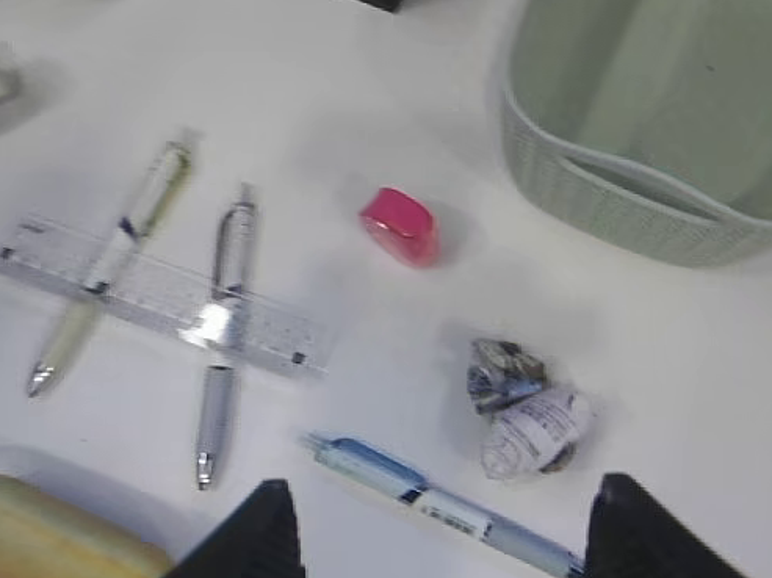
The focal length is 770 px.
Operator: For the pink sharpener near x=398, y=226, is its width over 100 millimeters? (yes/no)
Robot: No.
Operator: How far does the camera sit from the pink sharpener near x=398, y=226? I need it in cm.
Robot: Around 34.7 centimeters.
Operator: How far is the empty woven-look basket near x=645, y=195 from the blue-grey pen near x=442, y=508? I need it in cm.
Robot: Around 15.8 centimeters.
